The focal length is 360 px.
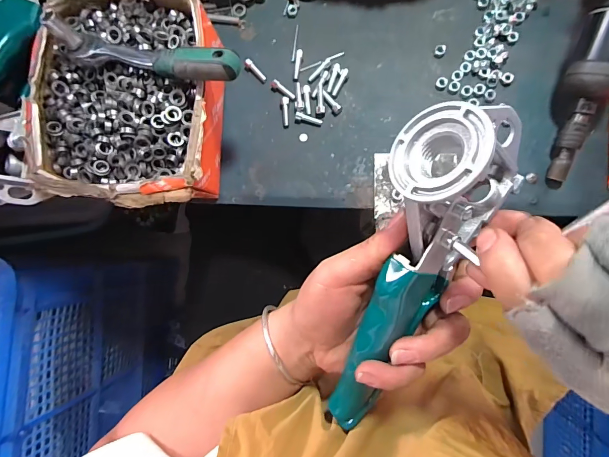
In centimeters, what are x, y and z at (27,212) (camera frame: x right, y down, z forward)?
(-62.0, -3.7, 79.8)

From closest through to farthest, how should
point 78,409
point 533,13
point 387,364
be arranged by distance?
point 387,364, point 533,13, point 78,409

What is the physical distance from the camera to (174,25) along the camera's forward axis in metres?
0.293

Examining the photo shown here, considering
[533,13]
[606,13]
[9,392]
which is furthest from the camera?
[9,392]

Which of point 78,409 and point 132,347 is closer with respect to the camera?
point 78,409

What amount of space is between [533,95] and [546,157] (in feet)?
0.189

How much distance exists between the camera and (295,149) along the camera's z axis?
0.343 metres

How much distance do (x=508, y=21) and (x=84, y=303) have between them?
0.689m

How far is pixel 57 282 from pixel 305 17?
0.502m

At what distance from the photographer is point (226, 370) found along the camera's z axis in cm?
27.5

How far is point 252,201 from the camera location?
0.340 m

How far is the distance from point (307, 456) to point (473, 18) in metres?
0.385

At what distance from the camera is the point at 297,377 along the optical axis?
0.259 meters

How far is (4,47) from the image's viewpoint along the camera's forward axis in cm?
27.8

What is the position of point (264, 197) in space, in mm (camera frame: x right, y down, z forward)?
(-38, -29, 340)

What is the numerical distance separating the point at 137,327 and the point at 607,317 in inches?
31.17

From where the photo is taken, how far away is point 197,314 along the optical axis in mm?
458

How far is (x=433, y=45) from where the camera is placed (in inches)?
13.23

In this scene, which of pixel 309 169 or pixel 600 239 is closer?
pixel 600 239

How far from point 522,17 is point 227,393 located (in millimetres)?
412

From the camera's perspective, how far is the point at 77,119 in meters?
0.290

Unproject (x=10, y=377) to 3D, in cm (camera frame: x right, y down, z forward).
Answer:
(-37.0, 18.7, 45.0)

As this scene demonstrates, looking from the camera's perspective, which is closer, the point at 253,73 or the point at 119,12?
the point at 119,12
